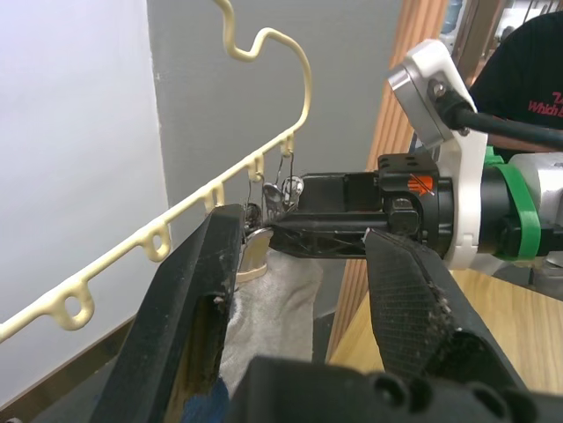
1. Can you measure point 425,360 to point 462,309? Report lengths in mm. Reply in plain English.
The straight-line distance between point 425,360 and point 462,309 is 12 mm.
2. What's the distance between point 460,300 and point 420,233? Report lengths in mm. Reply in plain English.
Between point 460,300 and point 420,233, the distance is 86 mm.
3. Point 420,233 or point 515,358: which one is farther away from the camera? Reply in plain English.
Between point 420,233 and point 515,358, the more distant from the lens is point 515,358.
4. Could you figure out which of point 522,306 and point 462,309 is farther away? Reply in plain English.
Out of point 522,306 and point 462,309, the one further from the camera is point 522,306.
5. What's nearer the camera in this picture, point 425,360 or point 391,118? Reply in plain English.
Point 425,360 and point 391,118 differ in depth, and the closer of them is point 425,360.
